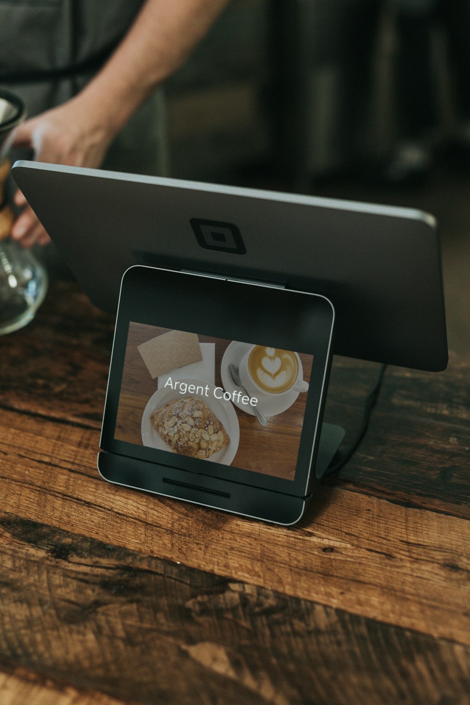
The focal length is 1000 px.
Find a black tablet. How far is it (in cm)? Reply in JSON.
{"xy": [218, 393], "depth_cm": 78.2}
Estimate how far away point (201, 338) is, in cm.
78.6
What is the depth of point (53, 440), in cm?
87.4
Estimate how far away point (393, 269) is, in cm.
71.2
